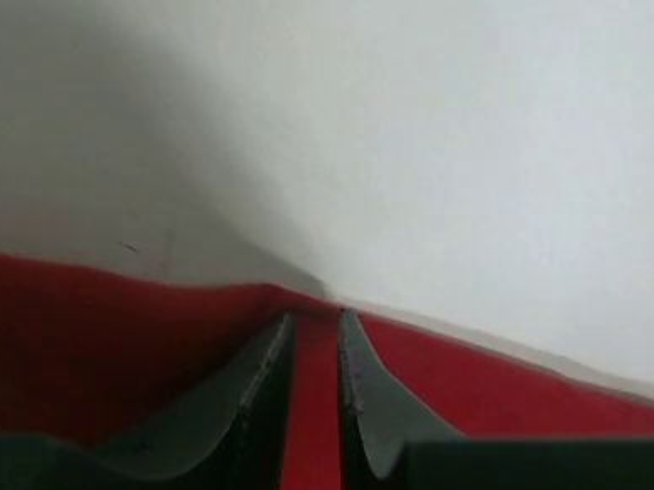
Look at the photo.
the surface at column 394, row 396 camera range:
9.6 centimetres
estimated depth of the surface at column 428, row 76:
14.1 centimetres
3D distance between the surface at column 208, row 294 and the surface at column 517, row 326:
12.8 centimetres
